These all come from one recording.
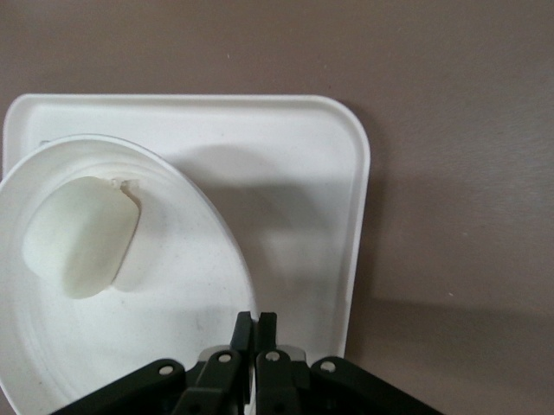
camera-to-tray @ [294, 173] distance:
19.9cm.
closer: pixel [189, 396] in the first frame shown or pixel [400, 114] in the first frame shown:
Pixel [189, 396] in the first frame shown.
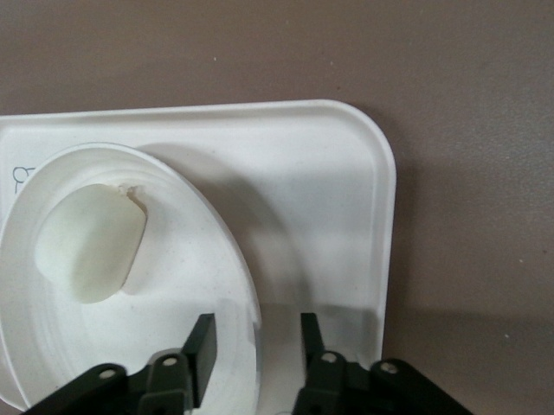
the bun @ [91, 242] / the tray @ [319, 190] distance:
11.9cm.
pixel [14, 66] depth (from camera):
24.9cm.
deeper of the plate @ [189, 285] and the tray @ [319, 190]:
The plate.
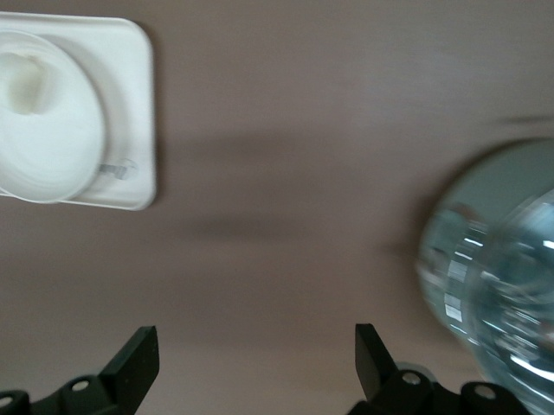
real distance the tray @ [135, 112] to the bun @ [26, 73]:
14.5cm.
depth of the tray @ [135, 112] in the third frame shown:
39.9cm.
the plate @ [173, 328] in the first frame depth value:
18.4cm.
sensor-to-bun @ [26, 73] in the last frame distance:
40.5cm.
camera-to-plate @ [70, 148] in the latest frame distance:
42.2cm.
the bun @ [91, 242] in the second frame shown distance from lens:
17.0cm.
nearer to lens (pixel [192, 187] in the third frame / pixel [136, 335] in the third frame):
Pixel [136, 335] in the third frame.
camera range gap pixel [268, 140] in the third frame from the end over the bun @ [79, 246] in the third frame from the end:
4.0cm.
